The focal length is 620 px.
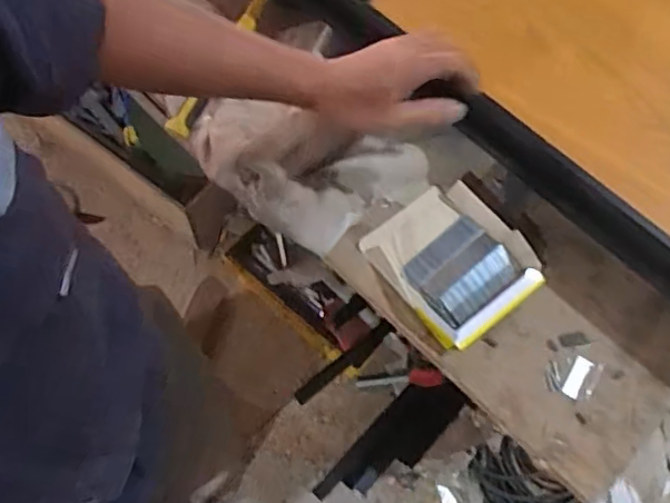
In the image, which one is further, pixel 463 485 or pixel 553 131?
pixel 463 485

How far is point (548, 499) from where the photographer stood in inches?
53.88

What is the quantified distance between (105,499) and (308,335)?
1.042m

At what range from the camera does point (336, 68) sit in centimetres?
55.4

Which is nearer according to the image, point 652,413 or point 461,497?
point 652,413

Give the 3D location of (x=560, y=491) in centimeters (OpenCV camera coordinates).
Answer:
(49.4, 52.6, 137.0)

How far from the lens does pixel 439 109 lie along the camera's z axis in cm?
57.3

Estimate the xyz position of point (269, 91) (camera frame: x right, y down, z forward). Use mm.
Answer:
(-57, -141, 552)

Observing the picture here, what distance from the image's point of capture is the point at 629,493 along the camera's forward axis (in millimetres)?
1374

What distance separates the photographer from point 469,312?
2.186 ft

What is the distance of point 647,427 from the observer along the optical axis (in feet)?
2.107

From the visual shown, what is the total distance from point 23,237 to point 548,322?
1.788 feet

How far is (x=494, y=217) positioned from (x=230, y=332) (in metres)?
0.995

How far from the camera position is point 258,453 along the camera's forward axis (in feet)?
4.778

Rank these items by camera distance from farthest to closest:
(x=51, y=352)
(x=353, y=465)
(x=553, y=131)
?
1. (x=353, y=465)
2. (x=553, y=131)
3. (x=51, y=352)

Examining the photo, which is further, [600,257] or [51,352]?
[600,257]

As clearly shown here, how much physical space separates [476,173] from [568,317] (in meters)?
0.194

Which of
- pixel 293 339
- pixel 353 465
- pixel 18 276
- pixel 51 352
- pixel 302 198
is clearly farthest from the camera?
pixel 293 339

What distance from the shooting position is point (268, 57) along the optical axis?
54.1cm

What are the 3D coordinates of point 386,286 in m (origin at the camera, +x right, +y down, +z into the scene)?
(0.057, 0.039, 0.687)

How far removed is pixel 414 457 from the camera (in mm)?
901

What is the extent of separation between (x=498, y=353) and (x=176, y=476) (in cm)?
37.1
